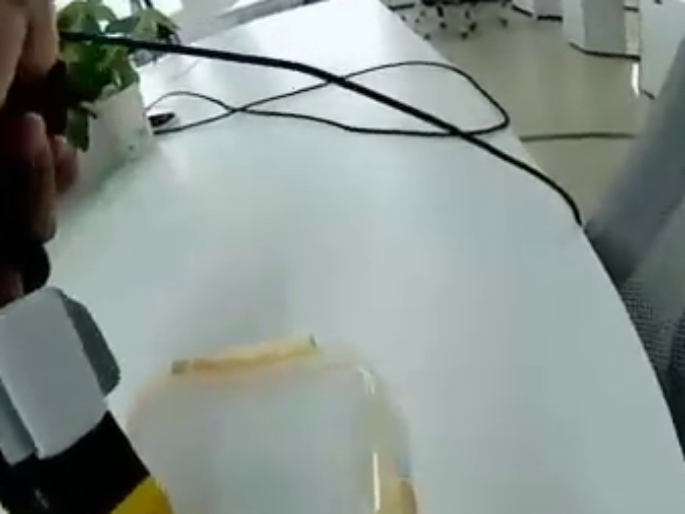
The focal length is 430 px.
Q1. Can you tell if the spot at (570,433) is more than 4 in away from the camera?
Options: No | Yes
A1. Yes

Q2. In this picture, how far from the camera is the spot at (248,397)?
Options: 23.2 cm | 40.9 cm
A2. 23.2 cm

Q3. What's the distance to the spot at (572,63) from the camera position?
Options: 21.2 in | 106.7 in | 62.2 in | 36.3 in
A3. 106.7 in

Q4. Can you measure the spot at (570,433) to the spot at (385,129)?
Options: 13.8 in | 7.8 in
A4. 13.8 in

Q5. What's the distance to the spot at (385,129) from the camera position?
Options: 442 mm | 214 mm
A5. 442 mm

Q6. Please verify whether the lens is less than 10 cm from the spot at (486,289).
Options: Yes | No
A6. No

